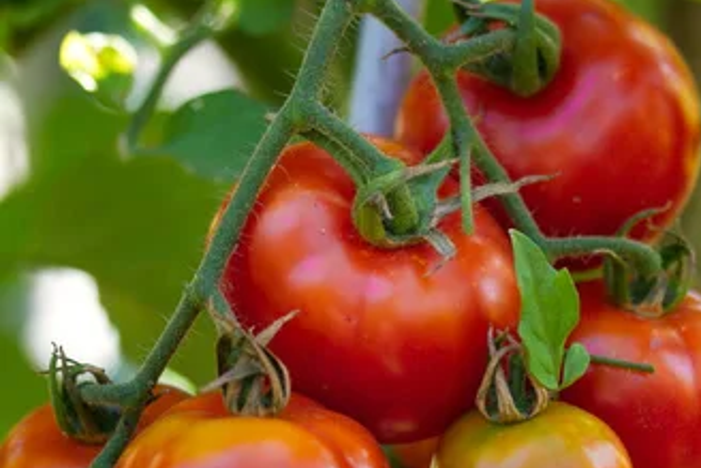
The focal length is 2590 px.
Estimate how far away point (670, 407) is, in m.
0.619
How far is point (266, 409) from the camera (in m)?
0.565
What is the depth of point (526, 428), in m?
0.571
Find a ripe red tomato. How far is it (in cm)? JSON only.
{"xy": [586, 120], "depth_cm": 64.7}
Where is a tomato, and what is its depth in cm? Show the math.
Pixel: (370, 302)
Opposite edges: (253, 214), (477, 383)
Apparent size = √((477 - 253)² + (383 - 214)²) = 281 px
Actual size ≈ 6.3 cm
Distance from the camera = focal length · actual size / apparent size = 2590 · 6.3 / 281 = 58.1 cm
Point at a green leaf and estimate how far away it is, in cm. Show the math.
Pixel: (543, 310)
Opposite edges: (526, 236), (556, 390)
Apparent size = √((556 - 526)² + (390 - 236)²) = 157 px
Actual size ≈ 3.4 cm
Distance from the camera = focal length · actual size / apparent size = 2590 · 3.4 / 157 = 56.1 cm
